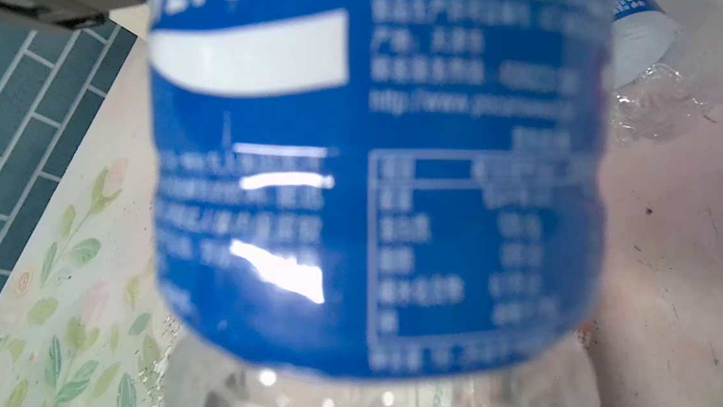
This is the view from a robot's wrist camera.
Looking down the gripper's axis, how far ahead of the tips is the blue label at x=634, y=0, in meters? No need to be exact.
0.17 meters
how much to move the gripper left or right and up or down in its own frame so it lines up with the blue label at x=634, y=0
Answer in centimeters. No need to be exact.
right: 14 centimeters; up: 5 centimeters
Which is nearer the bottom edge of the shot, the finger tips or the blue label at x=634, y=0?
the finger tips
